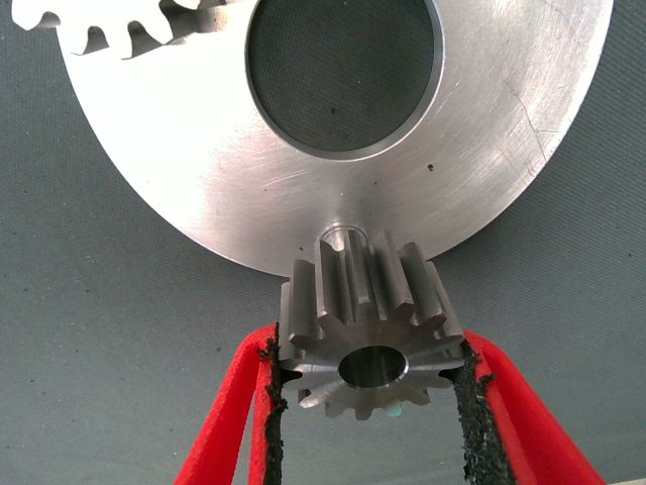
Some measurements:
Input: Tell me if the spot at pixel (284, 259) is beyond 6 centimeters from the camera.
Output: yes
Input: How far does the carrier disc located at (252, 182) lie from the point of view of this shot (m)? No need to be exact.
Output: approx. 0.12 meters
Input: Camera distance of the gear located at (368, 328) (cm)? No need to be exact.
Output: approx. 8 centimeters
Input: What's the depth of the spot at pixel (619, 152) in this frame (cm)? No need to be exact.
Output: approx. 13 centimeters
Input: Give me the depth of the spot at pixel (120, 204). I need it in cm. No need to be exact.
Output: approx. 12 centimeters
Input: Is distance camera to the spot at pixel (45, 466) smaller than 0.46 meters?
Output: yes
